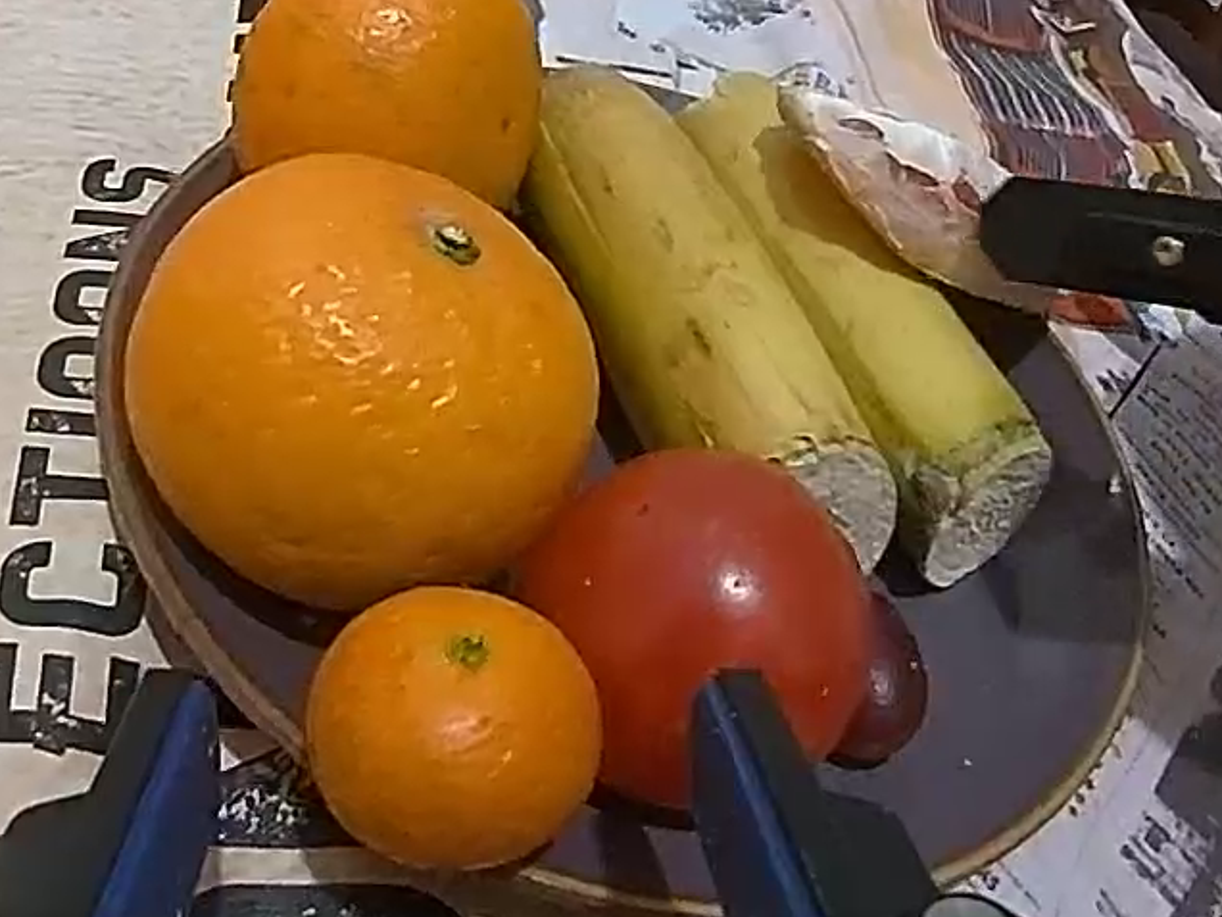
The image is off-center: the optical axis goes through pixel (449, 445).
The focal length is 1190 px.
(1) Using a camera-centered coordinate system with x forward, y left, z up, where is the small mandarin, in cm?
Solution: (12.4, 0.1, -3.5)
